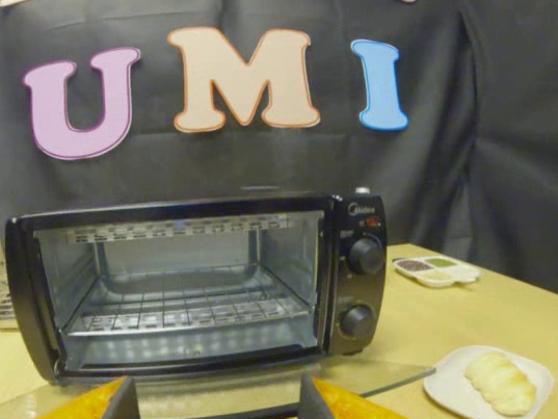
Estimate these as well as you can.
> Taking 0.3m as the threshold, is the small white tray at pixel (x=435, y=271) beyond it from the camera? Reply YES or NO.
YES
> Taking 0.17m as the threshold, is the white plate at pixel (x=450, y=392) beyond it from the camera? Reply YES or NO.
YES
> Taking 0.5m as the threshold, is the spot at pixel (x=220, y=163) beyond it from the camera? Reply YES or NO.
YES
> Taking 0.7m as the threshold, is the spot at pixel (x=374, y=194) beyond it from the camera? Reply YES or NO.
NO
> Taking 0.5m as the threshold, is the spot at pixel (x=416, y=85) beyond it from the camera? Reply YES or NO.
YES
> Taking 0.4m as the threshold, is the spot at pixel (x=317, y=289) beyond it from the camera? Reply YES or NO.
NO
